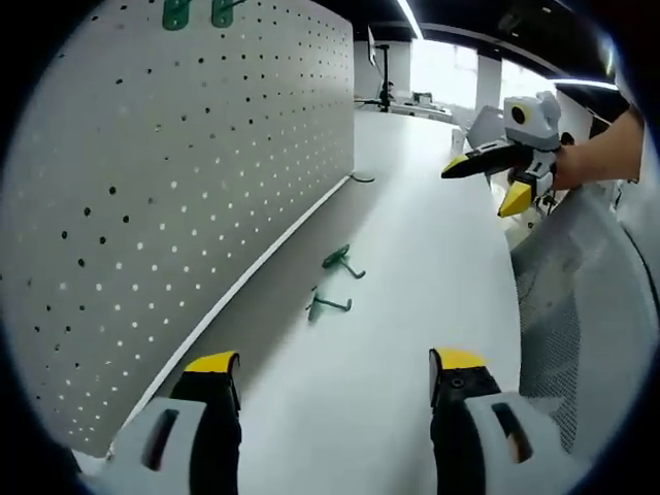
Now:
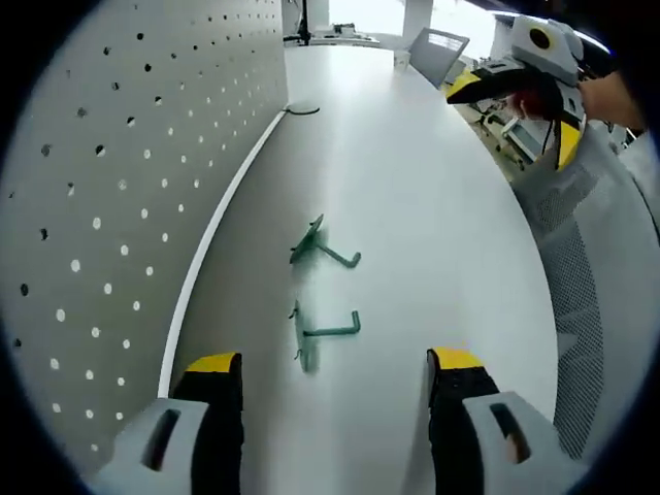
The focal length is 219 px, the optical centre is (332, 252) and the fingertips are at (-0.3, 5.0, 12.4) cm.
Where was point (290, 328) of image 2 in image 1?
[309, 297]
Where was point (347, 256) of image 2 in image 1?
[356, 271]
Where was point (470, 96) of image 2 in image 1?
[461, 173]
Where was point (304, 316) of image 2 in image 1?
[319, 293]
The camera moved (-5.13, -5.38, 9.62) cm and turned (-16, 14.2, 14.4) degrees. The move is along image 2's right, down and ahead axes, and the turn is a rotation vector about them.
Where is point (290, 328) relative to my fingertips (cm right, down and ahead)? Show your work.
In image 1: (309, 297)
Lens distortion: small
Corrected for the turn = (309, 297) rotated by (16, -14.2, -14.4) degrees = (258, 248)
Parallax in y = 248 - 328 = -80 px
Pixels from centre = 248 - 252 = -4 px
Depth = (focal length · move down - pixels from centre · move ahead) / parallax = (219 · (-5.38) - (-4) · 9.62) / (-80) = (-1178.22 - (-38.48)) / (-80) = -1139.74 / (-80) = 14.2 cm
Right of the camera ≈ -2.9 cm
Down from the camera ≈ 5.2 cm
From the fingertips = (right, down, depth) - fingertips = (-2.9, 5.2, 14.2) - (-0.3, 5.0, 12.4) = (-2.6, 0.2, 1.8) cm
Would closing now pinch that exact spot? no
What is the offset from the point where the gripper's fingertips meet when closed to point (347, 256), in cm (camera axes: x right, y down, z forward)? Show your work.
In image 1: (356, 271)
Lens distortion: small
Corrected for the turn = (356, 271) rotated by (16, -14.2, -14.4) degrees = (298, 210)
Parallax in x = 298 - 347 = -49 px
Pixels from centre = 298 - 332 = -34 px
Depth = (focal length · move right - pixels from centre · move ahead) / parallax = (219 · (-5.13) - (-34) · 9.62) / (-49) = (-1123.47 - (-327.08)) / (-49) = -796.39 / (-49) = 16.3 cm
Right of the camera = (x - centre x) · depth / focal length = (347 - 332) · 16.3 / 219 = 1.1 cm
Down from the camera = (y - centre y) · depth / focal length = (256 - 252) · 16.3 / 219 = 0.3 cm
From the fingertips = (right, down, depth) - fingertips = (1.1, 0.3, 16.3) - (-0.3, 5.0, 12.4) = (1.4, -4.7, 3.9) cm
Would closing now pinch that exact spot? no
